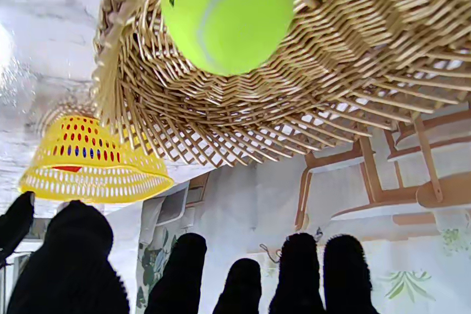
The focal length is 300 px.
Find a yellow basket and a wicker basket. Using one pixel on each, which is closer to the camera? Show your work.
Yellow basket: pixel (77, 141), depth ≈ 30.5 cm
Wicker basket: pixel (385, 56), depth ≈ 23.4 cm
Depths: 23.4 < 30.5
Closer to the camera: wicker basket
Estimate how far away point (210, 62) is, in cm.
14.6
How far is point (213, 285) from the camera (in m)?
0.832
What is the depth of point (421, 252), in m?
0.520
